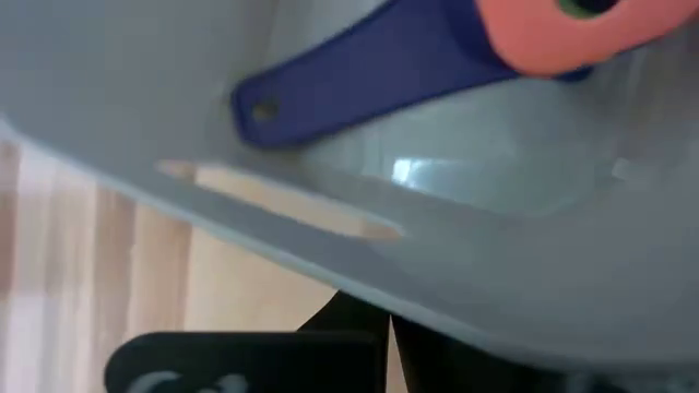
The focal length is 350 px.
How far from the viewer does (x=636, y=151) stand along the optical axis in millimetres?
93

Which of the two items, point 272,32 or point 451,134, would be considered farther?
point 272,32

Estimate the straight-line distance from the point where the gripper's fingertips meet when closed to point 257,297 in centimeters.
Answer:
6.7

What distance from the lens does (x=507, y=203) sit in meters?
0.107

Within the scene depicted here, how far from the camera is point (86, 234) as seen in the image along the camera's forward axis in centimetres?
20.4

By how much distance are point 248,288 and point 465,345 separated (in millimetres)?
118

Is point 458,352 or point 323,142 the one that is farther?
point 323,142

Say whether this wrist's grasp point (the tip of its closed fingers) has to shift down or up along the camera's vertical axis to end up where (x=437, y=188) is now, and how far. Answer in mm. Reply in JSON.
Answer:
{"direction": "up", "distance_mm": 23}

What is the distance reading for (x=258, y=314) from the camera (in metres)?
0.147

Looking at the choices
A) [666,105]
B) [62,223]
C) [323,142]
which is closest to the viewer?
[666,105]

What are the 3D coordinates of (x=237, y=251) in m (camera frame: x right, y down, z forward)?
(-0.050, 0.022, 0.153)

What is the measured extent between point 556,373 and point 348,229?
0.312 ft

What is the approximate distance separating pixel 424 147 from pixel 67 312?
0.235 meters

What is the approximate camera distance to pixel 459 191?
11.3 cm

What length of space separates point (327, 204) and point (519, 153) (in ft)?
0.220

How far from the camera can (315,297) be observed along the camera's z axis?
135 millimetres

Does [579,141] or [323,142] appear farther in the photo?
[323,142]

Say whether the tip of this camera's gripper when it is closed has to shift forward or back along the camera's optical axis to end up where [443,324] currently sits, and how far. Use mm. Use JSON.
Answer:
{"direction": "back", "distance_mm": 49}

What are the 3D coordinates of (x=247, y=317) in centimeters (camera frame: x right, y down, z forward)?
(-4.5, 5.0, 15.0)

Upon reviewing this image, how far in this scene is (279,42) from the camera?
143 millimetres

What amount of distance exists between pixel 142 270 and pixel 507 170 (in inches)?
7.00

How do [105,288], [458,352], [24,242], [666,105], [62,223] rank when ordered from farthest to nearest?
[24,242] > [62,223] > [105,288] > [666,105] > [458,352]

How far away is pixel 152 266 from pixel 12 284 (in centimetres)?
15.1

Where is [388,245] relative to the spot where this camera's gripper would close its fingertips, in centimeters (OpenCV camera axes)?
(0.2, -0.4, 0.8)

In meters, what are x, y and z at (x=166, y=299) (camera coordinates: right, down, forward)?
(-0.091, 0.049, 0.173)

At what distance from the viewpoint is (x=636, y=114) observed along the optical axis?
0.305ft

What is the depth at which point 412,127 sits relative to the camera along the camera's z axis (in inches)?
4.68
